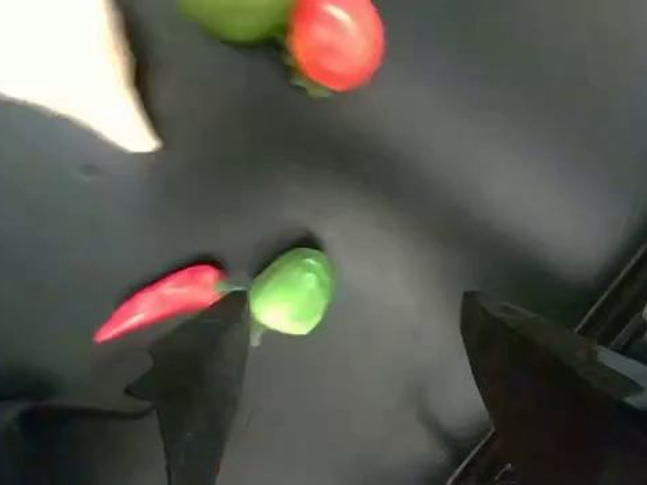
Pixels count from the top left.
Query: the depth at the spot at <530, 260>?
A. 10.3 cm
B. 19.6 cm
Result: B
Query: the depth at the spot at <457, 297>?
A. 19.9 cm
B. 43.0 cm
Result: A
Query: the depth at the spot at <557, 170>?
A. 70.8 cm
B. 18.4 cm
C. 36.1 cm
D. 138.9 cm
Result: B
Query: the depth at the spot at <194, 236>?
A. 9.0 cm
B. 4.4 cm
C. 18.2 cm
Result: C
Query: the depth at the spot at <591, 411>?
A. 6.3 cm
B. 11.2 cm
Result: A
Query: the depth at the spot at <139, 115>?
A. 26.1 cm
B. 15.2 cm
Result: B
